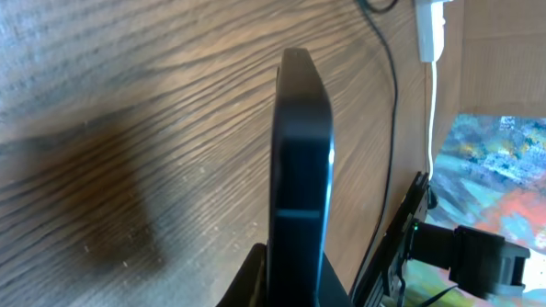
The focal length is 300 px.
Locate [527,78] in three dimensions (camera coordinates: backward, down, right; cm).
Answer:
(-73.7, -18.8, 63.9)

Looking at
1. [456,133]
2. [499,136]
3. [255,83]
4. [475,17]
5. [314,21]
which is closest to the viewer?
[255,83]

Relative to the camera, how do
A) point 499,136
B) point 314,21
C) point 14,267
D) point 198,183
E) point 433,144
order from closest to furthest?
point 14,267
point 198,183
point 314,21
point 433,144
point 499,136

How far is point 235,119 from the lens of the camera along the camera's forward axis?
201 mm

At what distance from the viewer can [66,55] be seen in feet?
0.406

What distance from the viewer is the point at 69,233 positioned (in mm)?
133

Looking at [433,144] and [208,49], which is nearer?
[208,49]

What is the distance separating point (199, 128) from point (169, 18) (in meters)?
0.061

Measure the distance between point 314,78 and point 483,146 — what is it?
3.389 ft

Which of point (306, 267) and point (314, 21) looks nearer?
point (306, 267)

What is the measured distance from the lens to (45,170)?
124 mm

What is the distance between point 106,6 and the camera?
132mm

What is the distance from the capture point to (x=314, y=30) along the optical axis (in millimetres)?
256

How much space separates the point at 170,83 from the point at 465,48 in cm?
86.9

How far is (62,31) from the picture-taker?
122 millimetres

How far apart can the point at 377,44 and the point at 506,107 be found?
66.9cm

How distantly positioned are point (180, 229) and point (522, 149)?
100.7cm

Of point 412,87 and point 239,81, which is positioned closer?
point 239,81

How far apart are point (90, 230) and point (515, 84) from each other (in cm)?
96.5

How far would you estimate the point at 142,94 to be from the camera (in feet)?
0.493

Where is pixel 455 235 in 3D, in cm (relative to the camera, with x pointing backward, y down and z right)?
(-42.5, 11.9, 26.3)

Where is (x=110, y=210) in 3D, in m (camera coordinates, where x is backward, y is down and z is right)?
(-0.146, 0.028, -0.080)

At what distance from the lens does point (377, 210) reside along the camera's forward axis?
1.436ft
